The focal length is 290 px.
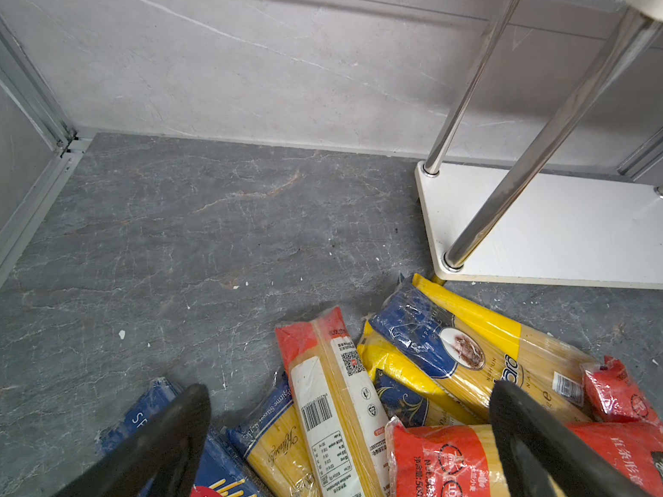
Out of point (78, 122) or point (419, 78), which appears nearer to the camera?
point (419, 78)

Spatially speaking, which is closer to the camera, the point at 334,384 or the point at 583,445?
the point at 583,445

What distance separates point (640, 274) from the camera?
0.39 m

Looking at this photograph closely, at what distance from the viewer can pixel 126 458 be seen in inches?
2.72

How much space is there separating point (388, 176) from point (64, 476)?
21.00 inches

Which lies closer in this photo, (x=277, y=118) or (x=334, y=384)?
(x=334, y=384)

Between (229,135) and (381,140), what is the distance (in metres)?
0.29

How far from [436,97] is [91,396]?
621 millimetres

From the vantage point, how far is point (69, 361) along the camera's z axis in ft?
1.11

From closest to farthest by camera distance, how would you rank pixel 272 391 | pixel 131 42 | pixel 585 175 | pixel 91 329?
pixel 272 391
pixel 91 329
pixel 131 42
pixel 585 175

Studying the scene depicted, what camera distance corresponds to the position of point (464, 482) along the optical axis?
23.4 cm

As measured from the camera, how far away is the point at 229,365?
348mm

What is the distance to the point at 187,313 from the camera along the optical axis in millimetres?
373

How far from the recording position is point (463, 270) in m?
0.36

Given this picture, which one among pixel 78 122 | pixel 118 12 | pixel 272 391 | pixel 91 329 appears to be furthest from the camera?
pixel 78 122

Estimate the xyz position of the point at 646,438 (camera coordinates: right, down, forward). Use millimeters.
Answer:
(315, 177, 270)

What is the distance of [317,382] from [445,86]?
0.49m

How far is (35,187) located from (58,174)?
45 millimetres

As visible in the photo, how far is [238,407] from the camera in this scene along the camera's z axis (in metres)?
0.33

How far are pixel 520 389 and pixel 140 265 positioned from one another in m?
0.44

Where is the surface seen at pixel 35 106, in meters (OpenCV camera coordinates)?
(-0.462, -0.209, 0.479)

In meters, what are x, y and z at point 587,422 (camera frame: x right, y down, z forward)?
(0.281, 0.178, 0.302)

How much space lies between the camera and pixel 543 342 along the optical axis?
360 mm
